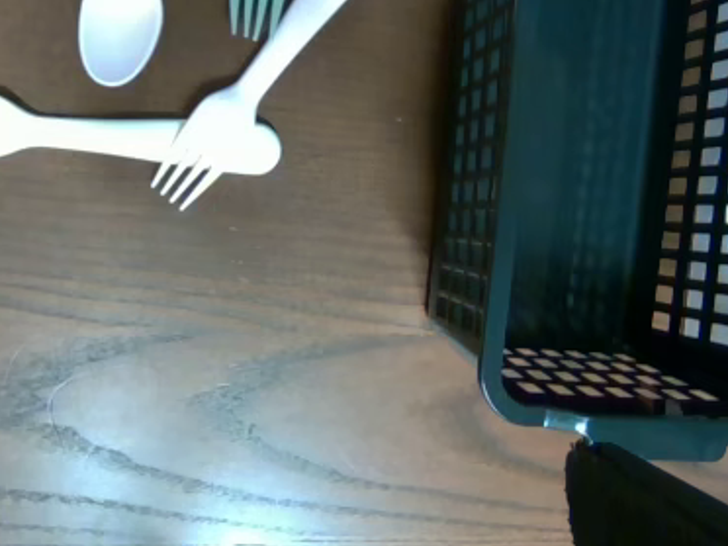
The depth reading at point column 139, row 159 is 26.0 cm.
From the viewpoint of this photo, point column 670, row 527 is 7.9 cm away.
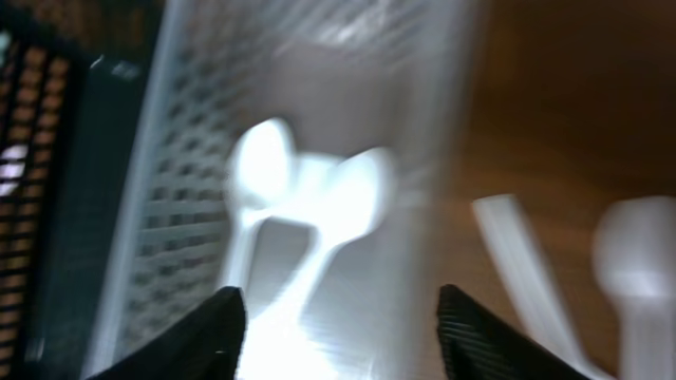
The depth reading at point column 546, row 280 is 20.7 cm.
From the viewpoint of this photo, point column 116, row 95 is 24.6 cm away.
